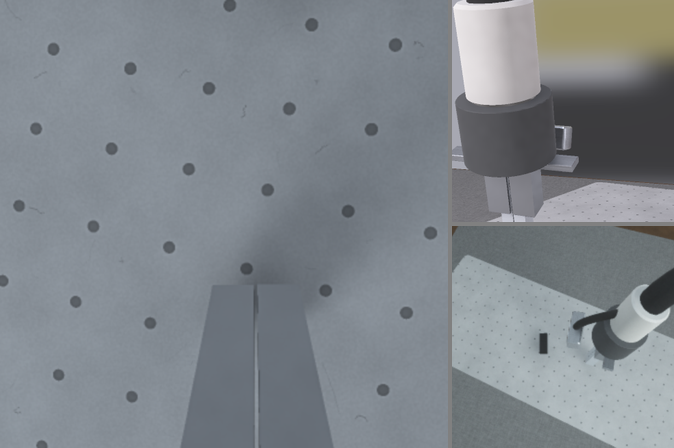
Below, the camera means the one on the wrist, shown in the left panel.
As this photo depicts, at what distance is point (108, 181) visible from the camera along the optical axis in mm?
117

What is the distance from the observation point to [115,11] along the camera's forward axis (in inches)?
4.45

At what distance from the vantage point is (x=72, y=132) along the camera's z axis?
0.384 ft

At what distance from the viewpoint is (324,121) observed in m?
0.11

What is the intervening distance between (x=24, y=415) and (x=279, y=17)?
0.14 metres

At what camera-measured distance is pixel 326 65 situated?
0.11 meters

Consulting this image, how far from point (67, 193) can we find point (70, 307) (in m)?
0.04

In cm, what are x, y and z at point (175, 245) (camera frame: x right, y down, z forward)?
(-1.4, 0.6, 11.5)

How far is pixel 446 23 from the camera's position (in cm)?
10.0

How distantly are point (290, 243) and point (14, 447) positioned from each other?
109mm

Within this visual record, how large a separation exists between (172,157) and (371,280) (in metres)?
0.07

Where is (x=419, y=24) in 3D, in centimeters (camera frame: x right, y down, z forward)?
(5.4, -5.5, 10.1)

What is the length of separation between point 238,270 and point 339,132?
0.05 m

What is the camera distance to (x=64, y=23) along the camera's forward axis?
11.5cm

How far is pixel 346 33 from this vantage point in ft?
0.34

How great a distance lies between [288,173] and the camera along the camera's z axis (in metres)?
0.11

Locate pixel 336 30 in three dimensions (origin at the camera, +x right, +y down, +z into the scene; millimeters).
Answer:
(32, -54, 105)
